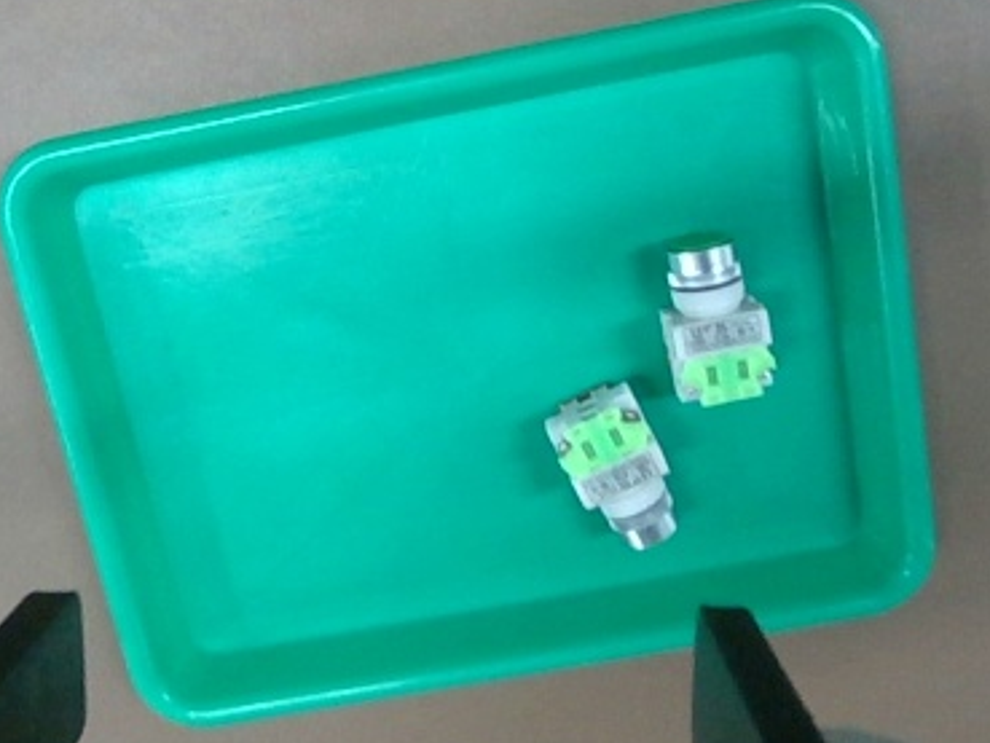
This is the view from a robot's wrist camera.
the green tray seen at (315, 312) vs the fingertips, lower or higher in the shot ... higher
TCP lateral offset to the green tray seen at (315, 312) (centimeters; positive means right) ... -4.8
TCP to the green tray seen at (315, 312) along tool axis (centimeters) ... 26.3
